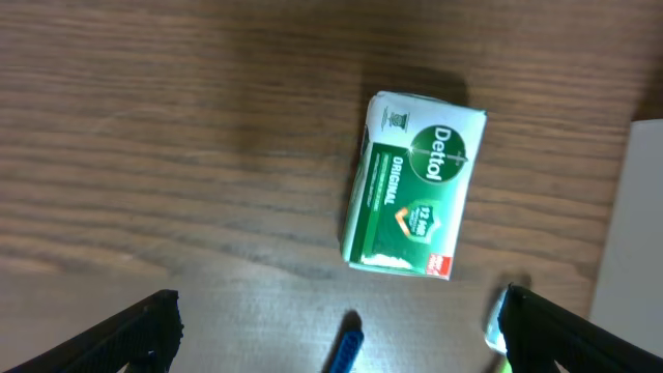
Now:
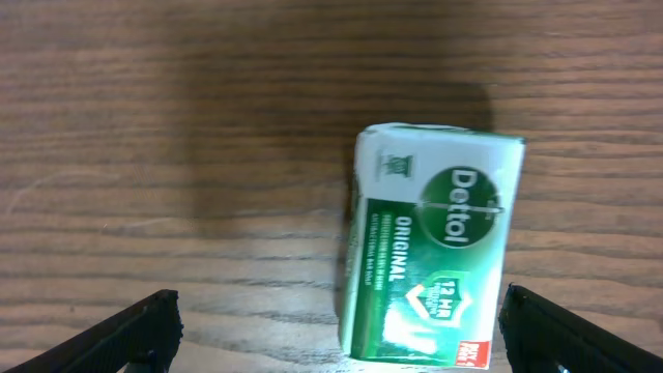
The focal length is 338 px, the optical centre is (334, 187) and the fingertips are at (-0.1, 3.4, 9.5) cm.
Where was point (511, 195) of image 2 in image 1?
[474, 151]
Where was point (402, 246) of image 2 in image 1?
[395, 179]
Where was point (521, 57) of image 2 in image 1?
[492, 58]
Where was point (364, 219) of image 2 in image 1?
[369, 157]
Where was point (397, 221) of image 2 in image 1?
[393, 160]
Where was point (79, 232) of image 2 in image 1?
[145, 156]
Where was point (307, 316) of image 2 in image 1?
[315, 239]
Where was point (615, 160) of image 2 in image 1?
[553, 141]
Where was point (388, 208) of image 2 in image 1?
[388, 150]
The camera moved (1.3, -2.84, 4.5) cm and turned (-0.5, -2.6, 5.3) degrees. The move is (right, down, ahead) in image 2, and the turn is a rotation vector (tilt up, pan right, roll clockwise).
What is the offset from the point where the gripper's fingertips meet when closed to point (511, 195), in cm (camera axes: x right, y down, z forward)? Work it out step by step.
In image 1: (474, 151)
Lens distortion: small
Without the rotation = (474, 151) rotated by (0.5, 2.6, -5.3) degrees = (488, 133)
Shift in y = 133 − 195 = -62 px
Pixels from centre = 133 − 187 = -54 px
Depth = (focal length × move down − pixels from centre × move ahead) ÷ shift = (338 × (-2.84) − (-54) × 4.5) ÷ (-62) = (-959.92 − (-243)) ÷ (-62) = -716.92 ÷ (-62) = 11.6 cm
Right of the camera = (x − centre x) × depth ÷ focal length = (511 − 334) × 11.6 ÷ 338 = 6.1 cm
Down from the camera = (y − centre y) × depth ÷ focal length = (195 − 187) × 11.6 ÷ 338 = 0.3 cm
Offset = (right, down, depth) − fingertips = (6.1, 0.3, 11.6) − (-0.1, 3.4, 9.5) = (6.2, -3.1, 2.1) cm
Between the fingers? no
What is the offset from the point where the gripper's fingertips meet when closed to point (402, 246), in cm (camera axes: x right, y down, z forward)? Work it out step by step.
In image 1: (395, 179)
Lens distortion: small
Without the rotation = (395, 179) rotated by (0.5, 2.6, -5.3) degrees = (410, 170)
Shift in y = 170 − 246 = -76 px
Pixels from centre = 170 − 187 = -17 px
Depth = (focal length × move down − pixels from centre × move ahead) ÷ shift = (338 × (-2.84) − (-17) × 4.5) ÷ (-76) = (-959.92 − (-76.5)) ÷ (-76) = -883.42 ÷ (-76) = 11.6 cm
Right of the camera = (x − centre x) × depth ÷ focal length = (402 − 334) × 11.6 ÷ 338 = 2.3 cm
Down from the camera = (y − centre y) × depth ÷ focal length = (246 − 187) × 11.6 ÷ 338 = 2.0 cm
Offset = (right, down, depth) − fingertips = (2.3, 2.0, 11.6) − (-0.1, 3.4, 9.5) = (2.4, -1.4, 2.1) cm
Between the fingers? no
